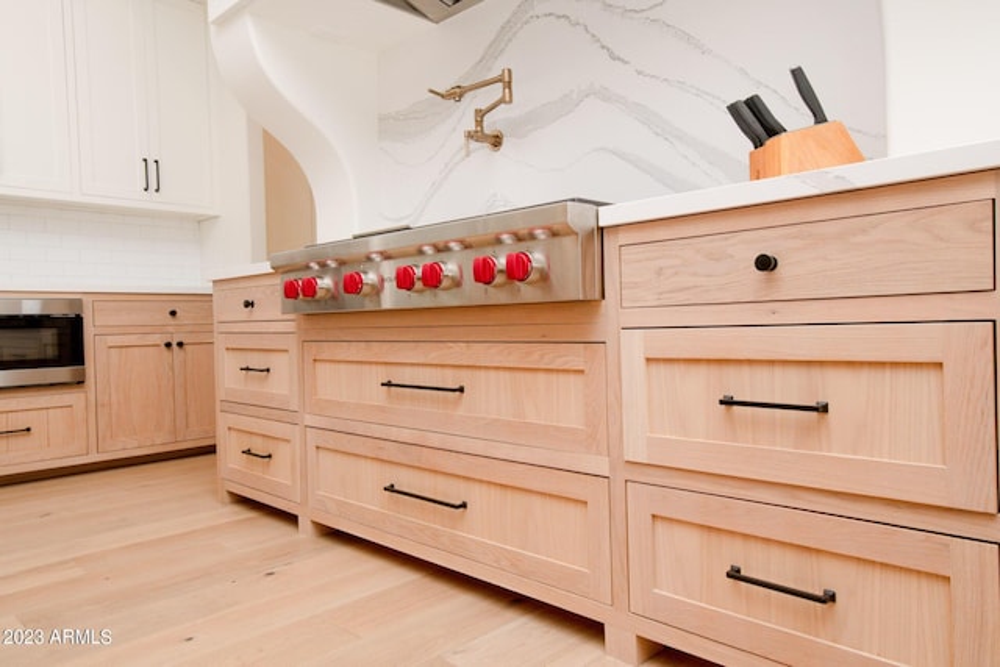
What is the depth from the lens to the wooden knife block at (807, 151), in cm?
111.7
